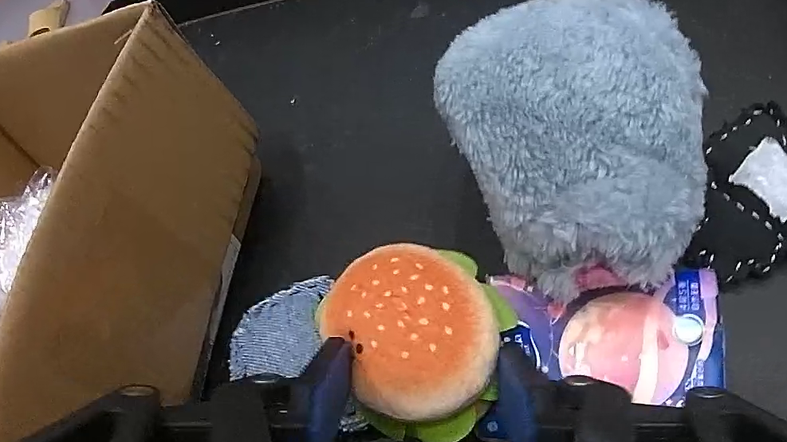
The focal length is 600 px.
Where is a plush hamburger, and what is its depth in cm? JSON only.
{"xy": [408, 337], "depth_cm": 14.3}
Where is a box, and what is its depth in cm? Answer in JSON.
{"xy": [114, 233], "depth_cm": 16.3}
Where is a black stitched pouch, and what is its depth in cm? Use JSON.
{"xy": [766, 185], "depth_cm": 17.3}
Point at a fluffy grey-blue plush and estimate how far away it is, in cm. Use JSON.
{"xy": [576, 146], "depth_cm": 14.5}
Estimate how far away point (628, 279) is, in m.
0.145
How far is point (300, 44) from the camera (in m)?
0.307
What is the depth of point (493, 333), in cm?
14.5
